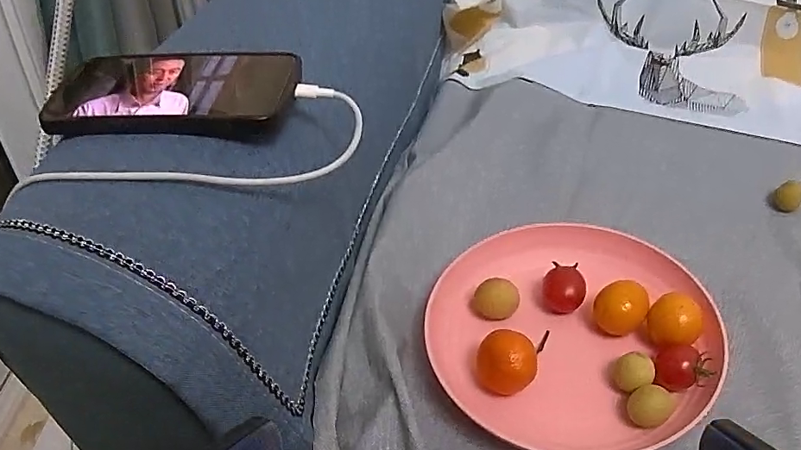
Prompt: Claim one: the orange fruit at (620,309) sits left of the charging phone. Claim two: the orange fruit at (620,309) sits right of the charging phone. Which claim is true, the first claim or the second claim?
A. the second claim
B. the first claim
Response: A

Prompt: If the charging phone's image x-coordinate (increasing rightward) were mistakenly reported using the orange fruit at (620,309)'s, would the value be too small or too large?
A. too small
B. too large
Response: B

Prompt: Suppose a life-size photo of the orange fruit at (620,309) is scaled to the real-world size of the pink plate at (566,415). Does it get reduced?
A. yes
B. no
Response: B

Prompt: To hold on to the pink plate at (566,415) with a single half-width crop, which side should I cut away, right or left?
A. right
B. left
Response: B

